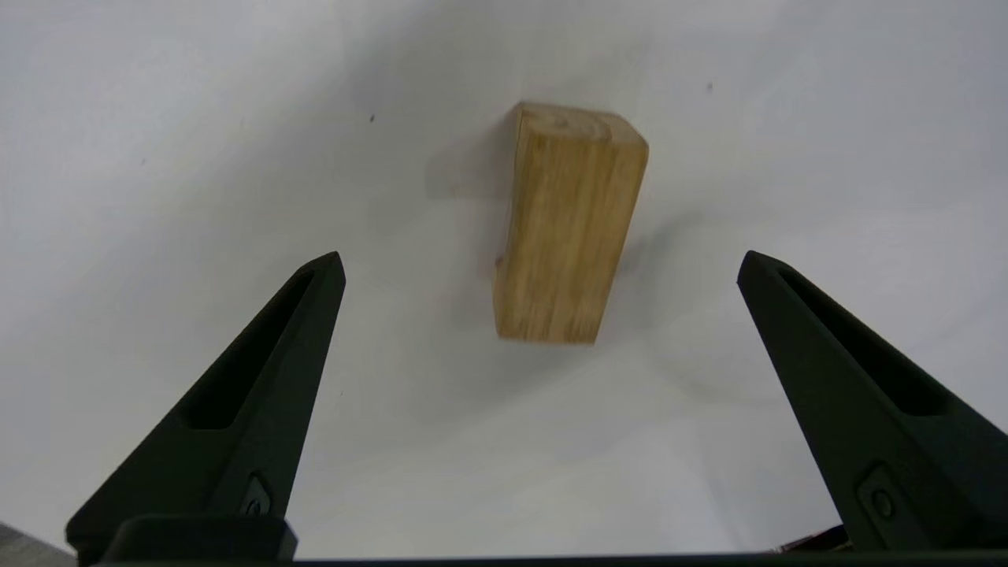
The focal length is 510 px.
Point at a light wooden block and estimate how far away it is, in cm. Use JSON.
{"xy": [583, 150], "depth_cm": 11.7}
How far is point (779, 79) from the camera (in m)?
0.141
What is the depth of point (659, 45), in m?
0.134
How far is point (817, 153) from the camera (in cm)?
15.3
